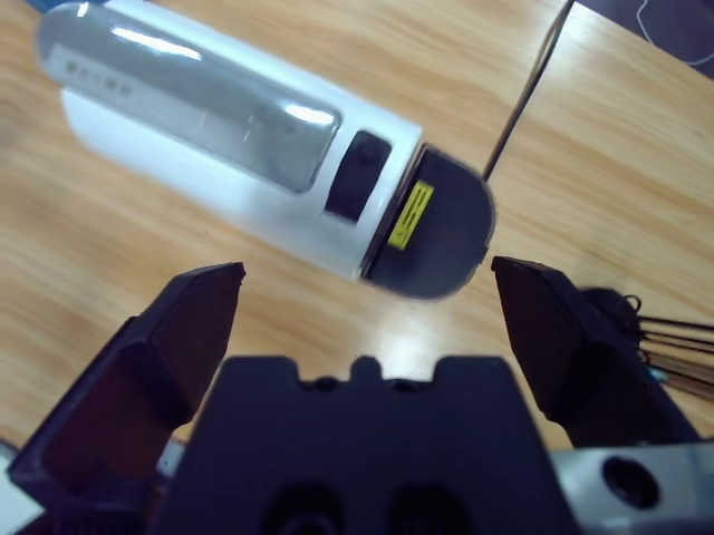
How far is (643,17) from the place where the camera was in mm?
1130

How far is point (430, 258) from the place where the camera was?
0.740 ft

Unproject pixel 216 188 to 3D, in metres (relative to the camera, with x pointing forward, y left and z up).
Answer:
(0.188, 0.084, 0.053)

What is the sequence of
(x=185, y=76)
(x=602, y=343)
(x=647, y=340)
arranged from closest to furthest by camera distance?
(x=602, y=343), (x=185, y=76), (x=647, y=340)

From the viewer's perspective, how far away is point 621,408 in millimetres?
70

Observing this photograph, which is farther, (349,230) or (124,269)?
(124,269)

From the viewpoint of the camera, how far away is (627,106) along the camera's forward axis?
389mm

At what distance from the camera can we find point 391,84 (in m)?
0.388

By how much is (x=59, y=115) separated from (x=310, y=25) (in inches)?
12.55

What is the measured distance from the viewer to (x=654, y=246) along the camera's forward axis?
394 millimetres

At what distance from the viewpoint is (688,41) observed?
1137mm

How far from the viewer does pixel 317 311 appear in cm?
39.4

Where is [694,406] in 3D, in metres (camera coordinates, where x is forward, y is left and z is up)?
(0.399, -0.410, -0.154)

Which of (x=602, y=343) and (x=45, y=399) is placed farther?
(x=45, y=399)

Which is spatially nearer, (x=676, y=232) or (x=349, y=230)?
(x=349, y=230)

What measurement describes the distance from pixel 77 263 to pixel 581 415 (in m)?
0.504

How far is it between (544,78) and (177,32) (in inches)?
15.48

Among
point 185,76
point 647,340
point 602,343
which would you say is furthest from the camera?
point 647,340

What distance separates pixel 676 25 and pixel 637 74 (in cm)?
130.4

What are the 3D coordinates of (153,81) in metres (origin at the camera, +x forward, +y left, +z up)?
(0.170, 0.110, 0.105)

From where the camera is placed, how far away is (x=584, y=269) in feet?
1.295

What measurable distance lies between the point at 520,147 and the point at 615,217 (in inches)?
5.58
